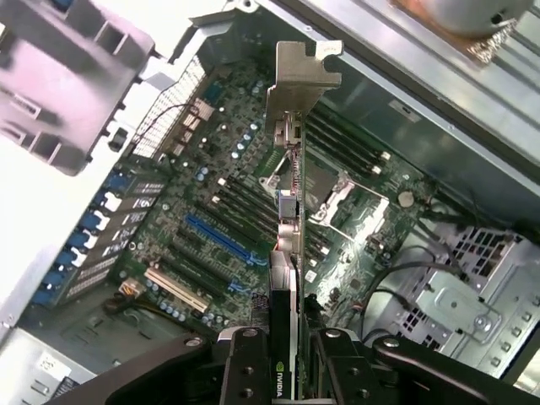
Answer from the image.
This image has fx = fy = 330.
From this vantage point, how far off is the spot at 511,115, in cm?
Roughly 43.3 centimetres
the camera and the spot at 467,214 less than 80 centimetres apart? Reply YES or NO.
YES
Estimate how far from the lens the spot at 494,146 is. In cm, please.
Roughly 26.2 centimetres
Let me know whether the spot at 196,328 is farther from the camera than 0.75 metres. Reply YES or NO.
NO
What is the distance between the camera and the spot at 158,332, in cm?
Roughly 37.8 centimetres
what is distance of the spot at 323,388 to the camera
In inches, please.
Roughly 3.5 inches
